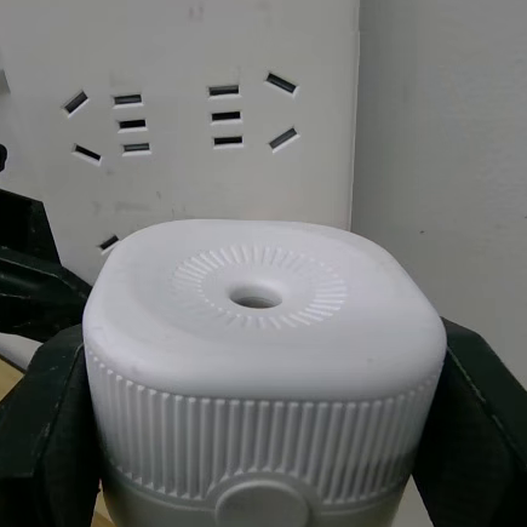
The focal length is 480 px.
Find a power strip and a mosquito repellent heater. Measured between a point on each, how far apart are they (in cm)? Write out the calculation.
Power strip: pixel (181, 121), depth ≈ 10.9 cm
Mosquito repellent heater: pixel (259, 387), depth ≈ 6.0 cm
Difference across the image ≈ 5.1 cm
Depth difference = 10.9 - 6.0 = 4.9 cm
Distance = √(difference across the image² + depth difference²) = √(5.1² + 4.9²) = 7.1 cm
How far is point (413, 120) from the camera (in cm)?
13.2
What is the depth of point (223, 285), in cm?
8.5
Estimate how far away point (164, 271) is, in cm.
8.5
